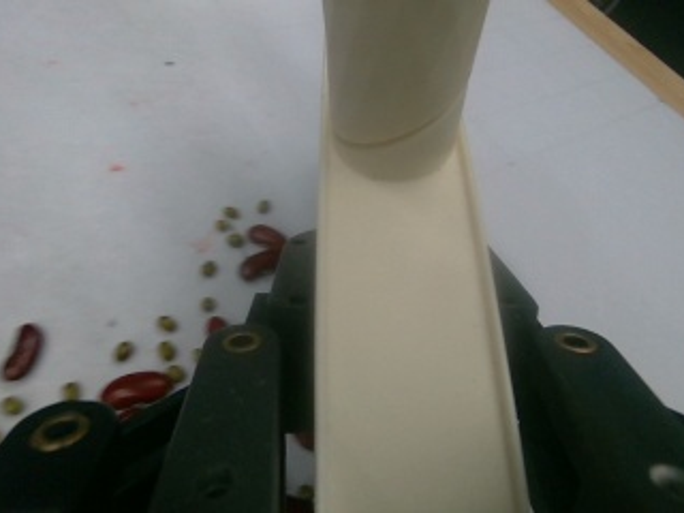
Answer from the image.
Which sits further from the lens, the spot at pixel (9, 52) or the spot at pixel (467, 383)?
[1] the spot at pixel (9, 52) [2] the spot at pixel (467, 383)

1

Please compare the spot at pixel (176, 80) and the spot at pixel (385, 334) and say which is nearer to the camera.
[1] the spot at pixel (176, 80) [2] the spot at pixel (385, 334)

2

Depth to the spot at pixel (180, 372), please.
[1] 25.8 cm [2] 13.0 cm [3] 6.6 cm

2

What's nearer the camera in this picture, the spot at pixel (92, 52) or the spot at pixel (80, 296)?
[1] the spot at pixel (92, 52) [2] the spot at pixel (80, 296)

2

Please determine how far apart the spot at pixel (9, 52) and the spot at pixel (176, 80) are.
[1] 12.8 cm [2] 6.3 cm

2

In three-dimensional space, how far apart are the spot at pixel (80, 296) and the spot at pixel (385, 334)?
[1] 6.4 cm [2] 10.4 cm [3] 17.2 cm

2

